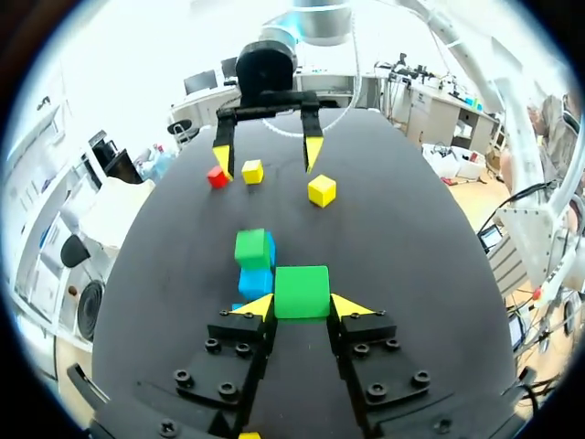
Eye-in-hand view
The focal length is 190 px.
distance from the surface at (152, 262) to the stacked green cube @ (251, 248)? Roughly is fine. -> 0.22 m
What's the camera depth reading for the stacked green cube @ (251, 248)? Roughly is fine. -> 0.18 m
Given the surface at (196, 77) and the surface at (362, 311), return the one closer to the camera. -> The surface at (362, 311)
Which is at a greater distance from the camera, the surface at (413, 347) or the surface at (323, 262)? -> The surface at (323, 262)
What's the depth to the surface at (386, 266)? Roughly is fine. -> 0.22 m
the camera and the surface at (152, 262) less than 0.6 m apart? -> Yes
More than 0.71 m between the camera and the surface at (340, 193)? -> No
